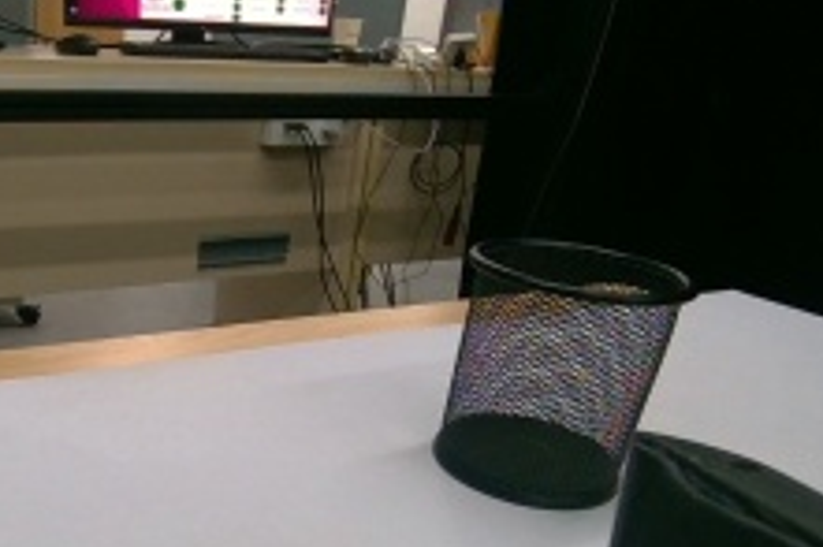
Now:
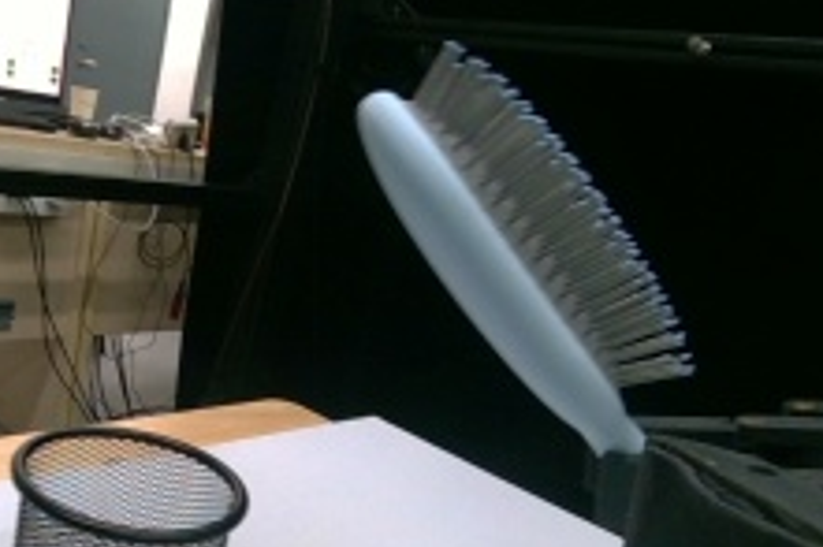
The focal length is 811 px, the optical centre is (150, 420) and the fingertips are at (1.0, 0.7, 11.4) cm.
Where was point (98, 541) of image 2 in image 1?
[561, 302]
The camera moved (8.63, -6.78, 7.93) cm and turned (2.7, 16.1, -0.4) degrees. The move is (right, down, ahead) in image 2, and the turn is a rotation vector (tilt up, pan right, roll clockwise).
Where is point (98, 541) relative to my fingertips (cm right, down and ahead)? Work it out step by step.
Same point in image 1: (561, 302)
Lens distortion: small
Corrected for the turn = (561, 302) rotated by (-2.7, -16.1, 0.4) degrees = (304, 352)
Parallax in x = 304 − 98 = 206 px
Pixels from centre = 304 − 150 = 154 px
Depth = (focal length × move right − pixels from centre × move ahead) ÷ parallax = (811 × 8.63 − 154 × 7.93) ÷ 206 = (6998.93 − 1221.22) ÷ 206 = 5777.71 ÷ 206 = 28.0 cm
Right of the camera = (x − centre x) × depth ÷ focal length = (98 − 150) × 28.0 ÷ 811 = -1.8 cm
Down from the camera = (y − centre y) × depth ÷ focal length = (541 − 420) × 28.0 ÷ 811 = 4.2 cm
From the fingertips = (right, down, depth) − fingertips = (-1.8, 4.2, 28.0) − (1.0, 0.7, 11.4) = (-2.8, 3.5, 16.6) cm
If I closed now, would that point be between the fingertips? no
